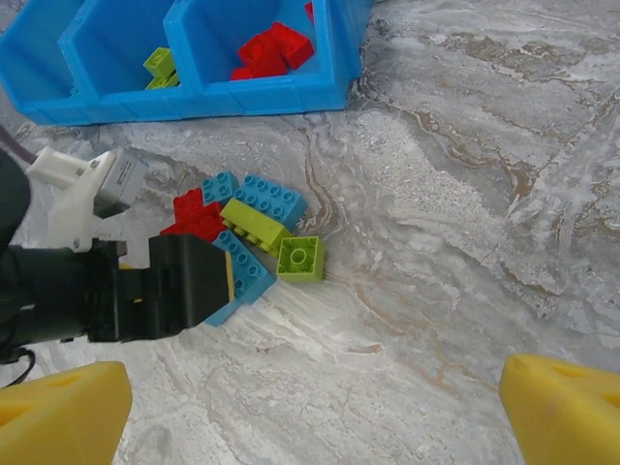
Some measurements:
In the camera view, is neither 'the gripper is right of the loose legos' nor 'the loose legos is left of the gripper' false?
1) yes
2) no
1) yes

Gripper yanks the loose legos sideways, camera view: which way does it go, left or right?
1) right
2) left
1) right

